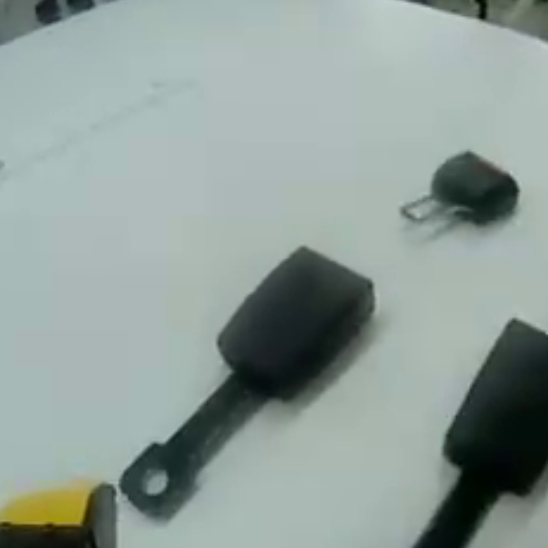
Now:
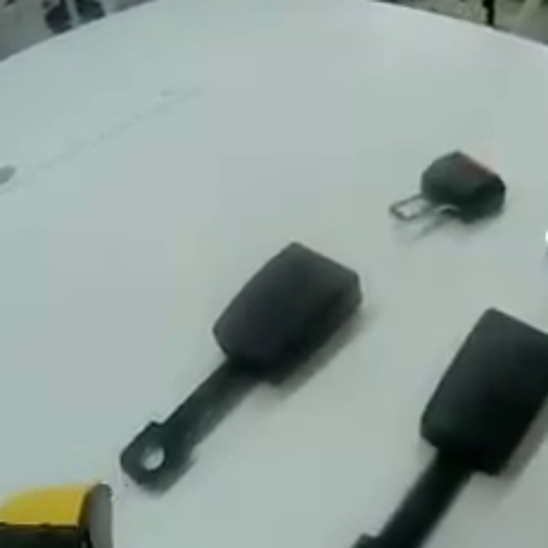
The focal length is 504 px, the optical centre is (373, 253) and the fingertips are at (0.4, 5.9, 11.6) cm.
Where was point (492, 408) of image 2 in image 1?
[519, 425]
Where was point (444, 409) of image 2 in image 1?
[469, 427]
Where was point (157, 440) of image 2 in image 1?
[160, 462]
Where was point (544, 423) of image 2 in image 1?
out of view
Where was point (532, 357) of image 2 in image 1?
out of view
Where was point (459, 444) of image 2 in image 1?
[484, 464]
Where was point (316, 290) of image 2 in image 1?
[327, 298]
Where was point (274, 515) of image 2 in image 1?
[289, 543]
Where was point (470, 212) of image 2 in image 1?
[483, 214]
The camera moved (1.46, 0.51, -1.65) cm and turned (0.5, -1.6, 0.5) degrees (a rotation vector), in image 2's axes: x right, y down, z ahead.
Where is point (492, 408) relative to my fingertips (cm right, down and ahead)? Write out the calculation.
Match in image 1: (519, 425)
Lens distortion: too large to triangulate
Estimated depth ≈ 21.4 cm
Right of the camera ≈ 5.4 cm
Down from the camera ≈ 7.0 cm
From the fingertips = (right, down, depth) − fingertips = (5.4, 7.0, 21.4) − (0.4, 5.9, 11.6) = (5.0, 1.1, 9.8) cm
Would the fingertips close on that exact spot? no
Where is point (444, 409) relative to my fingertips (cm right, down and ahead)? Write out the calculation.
Match in image 1: (469, 427)
Lens distortion: significant, but it mostly cancels in the depth
With the camera's turn undone = (469, 427) rotated by (-0.5, 1.6, -0.5) degrees = (486, 432)
Shift in x = 486 − 444 = 42 px
Pixels from centre = 486 − 373 = 113 px
Depth = (focal length × move right − pixels from centre × move ahead) ÷ shift = (504 × 1.46 − 113 × (-1.65)) ÷ 42 = (735.84 − (-186.45)) ÷ 42 = 922.29 ÷ 42 = 22.0 cm
Right of the camera ≈ 3.3 cm
Down from the camera ≈ 7.1 cm
From the fingertips = (right, down, depth) − fingertips = (3.3, 7.1, 22.0) − (0.4, 5.9, 11.6) = (2.9, 1.2, 10.4) cm
Would the fingertips close on that exact spot? no
